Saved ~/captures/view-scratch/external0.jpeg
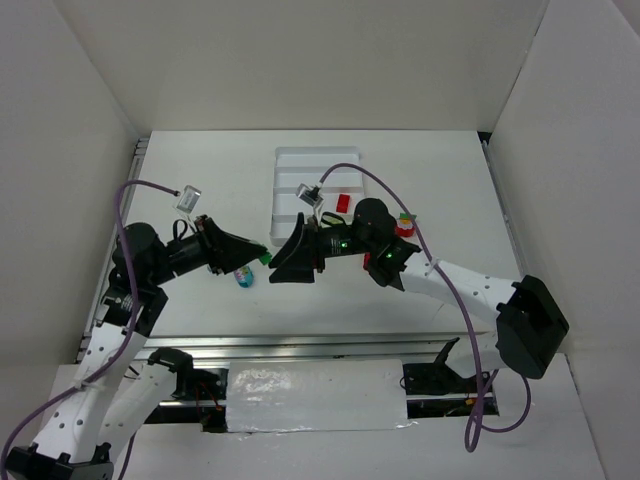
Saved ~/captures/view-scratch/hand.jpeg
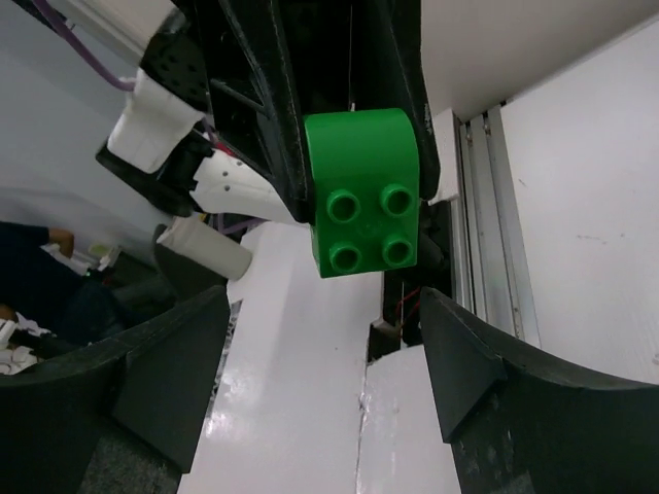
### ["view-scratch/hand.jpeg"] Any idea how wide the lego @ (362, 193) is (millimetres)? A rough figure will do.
about 30 millimetres

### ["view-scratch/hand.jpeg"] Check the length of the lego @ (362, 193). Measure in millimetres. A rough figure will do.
about 48 millimetres

